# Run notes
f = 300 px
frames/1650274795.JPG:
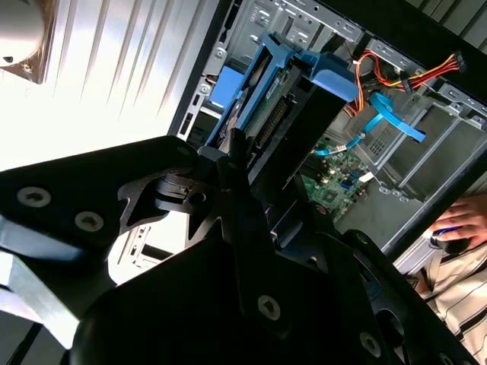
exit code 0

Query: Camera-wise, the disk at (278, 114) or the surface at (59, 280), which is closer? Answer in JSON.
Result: {"answer": "surface at (59, 280)"}
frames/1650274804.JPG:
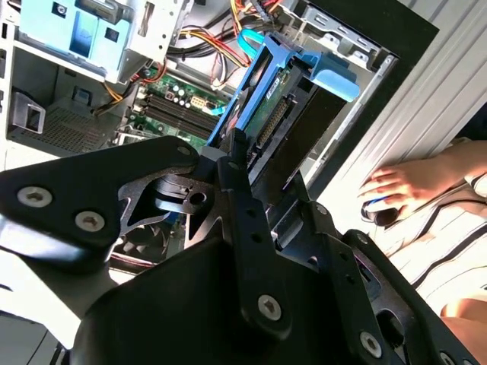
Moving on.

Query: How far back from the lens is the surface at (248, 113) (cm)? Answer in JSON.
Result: {"answer_cm": 16.4}
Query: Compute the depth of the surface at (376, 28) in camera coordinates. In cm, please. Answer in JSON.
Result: {"answer_cm": 26.5}
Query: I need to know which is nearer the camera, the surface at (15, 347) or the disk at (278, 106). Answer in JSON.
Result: {"answer": "disk at (278, 106)"}
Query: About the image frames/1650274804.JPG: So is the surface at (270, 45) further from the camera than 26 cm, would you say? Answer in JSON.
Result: {"answer": false}
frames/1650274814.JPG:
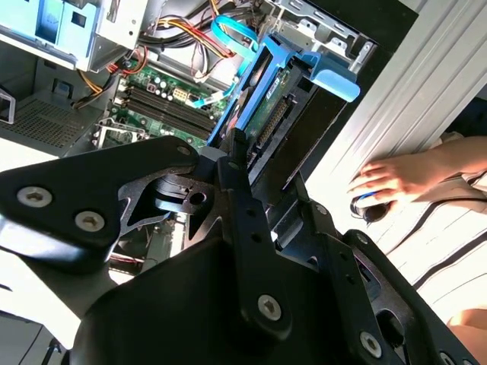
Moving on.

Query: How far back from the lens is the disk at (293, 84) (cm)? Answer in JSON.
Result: {"answer_cm": 13.1}
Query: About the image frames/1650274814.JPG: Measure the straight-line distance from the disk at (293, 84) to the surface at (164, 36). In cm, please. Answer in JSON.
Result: {"answer_cm": 30.9}
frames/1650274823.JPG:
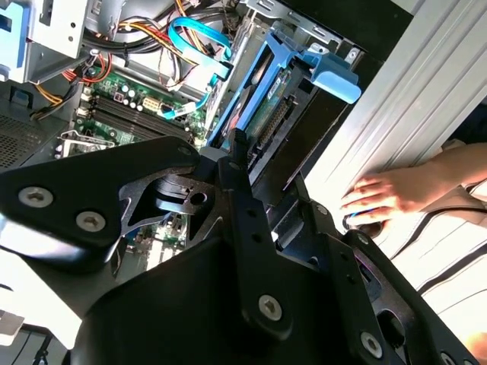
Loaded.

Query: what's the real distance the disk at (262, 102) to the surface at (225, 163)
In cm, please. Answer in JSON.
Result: {"answer_cm": 5.6}
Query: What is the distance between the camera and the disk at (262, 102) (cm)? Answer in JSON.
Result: {"answer_cm": 16.3}
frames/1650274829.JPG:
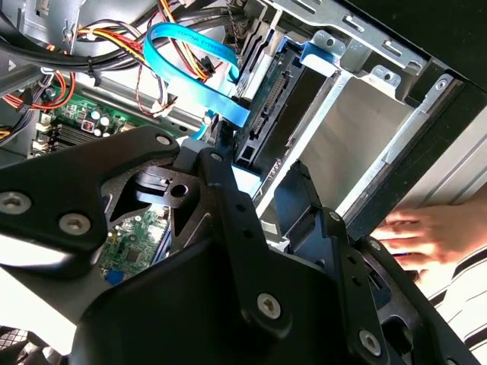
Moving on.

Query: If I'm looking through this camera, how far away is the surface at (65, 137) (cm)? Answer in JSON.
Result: {"answer_cm": 29.6}
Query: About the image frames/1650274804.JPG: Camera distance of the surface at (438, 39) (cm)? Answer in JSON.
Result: {"answer_cm": 43.8}
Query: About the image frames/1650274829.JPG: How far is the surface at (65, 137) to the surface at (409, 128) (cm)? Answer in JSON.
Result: {"answer_cm": 29.8}
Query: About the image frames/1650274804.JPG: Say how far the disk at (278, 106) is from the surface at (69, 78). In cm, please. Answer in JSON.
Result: {"answer_cm": 40.4}
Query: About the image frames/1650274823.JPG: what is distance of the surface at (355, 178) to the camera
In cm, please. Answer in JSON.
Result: {"answer_cm": 50.6}
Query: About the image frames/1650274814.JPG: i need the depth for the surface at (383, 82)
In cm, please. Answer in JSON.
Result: {"answer_cm": 47.2}
